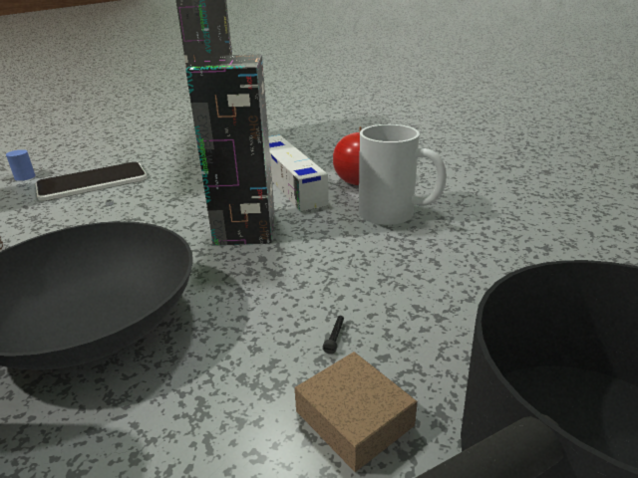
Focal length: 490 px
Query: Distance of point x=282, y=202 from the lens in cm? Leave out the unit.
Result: 64.0
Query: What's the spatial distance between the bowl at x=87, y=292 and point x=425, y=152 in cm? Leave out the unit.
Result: 37.7
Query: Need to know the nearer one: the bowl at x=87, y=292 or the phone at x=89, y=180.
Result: bowl
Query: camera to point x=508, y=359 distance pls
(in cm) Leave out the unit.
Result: 35.6
